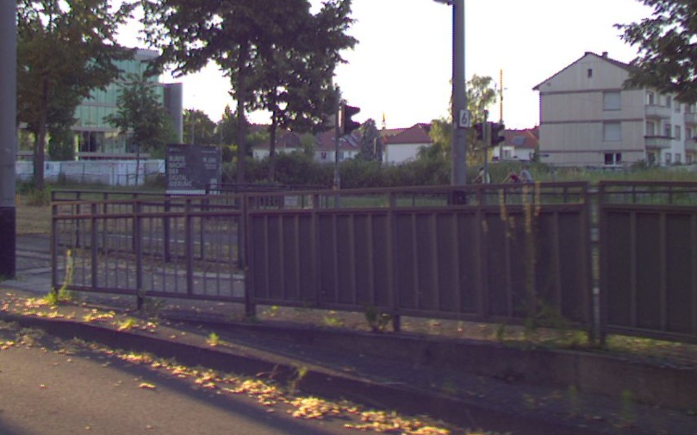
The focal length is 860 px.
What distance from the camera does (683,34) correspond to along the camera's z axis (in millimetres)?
26067

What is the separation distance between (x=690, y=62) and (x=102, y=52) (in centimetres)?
2011

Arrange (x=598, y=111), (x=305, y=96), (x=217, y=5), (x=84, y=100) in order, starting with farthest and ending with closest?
(x=598, y=111) → (x=305, y=96) → (x=84, y=100) → (x=217, y=5)

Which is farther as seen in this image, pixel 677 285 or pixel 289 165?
pixel 289 165

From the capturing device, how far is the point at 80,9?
28753mm

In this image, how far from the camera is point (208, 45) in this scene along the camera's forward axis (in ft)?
81.2

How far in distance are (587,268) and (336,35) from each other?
18.4m

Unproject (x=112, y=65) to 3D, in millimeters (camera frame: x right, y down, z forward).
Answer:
(-8437, -5234, 29796)

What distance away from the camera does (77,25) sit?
88.8 feet

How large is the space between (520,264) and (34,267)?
27.7 feet

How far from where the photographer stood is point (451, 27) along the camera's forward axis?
18874mm

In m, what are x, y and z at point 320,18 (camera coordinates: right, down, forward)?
(-0.83, -5.60, 24.51)

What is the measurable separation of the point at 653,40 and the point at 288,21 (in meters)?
12.1

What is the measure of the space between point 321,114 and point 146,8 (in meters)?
13.5

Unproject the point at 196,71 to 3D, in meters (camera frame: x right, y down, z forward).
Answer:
(-4.29, -4.01, 23.71)

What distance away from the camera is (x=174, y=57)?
75.4 feet

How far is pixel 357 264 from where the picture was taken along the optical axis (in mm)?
6223

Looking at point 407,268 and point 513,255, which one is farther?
point 407,268

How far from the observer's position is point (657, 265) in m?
4.92

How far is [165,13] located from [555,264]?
18152 millimetres

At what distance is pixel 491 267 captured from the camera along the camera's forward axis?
5.53 m

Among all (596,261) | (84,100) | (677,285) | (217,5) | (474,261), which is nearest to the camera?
(677,285)

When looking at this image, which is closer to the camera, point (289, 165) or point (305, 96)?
point (305, 96)
